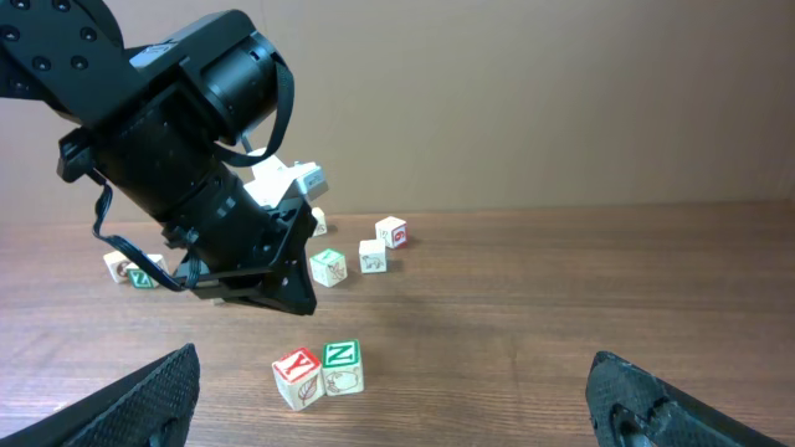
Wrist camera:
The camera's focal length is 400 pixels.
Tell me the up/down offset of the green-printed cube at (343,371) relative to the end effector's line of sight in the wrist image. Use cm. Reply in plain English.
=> Should be 16.8 cm down.
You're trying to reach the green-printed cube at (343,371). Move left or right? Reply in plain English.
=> Confirmed: left.
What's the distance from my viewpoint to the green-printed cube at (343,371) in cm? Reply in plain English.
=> 31.8 cm.
